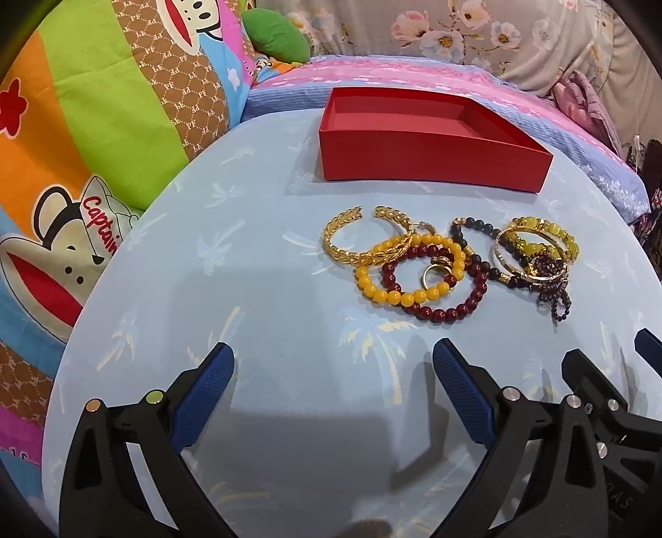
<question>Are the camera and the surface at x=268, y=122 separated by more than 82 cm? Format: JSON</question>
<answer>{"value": false}</answer>
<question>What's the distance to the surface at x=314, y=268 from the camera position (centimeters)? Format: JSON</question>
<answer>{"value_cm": 15.8}</answer>
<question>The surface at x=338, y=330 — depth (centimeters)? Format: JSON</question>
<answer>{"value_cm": 13.1}</answer>
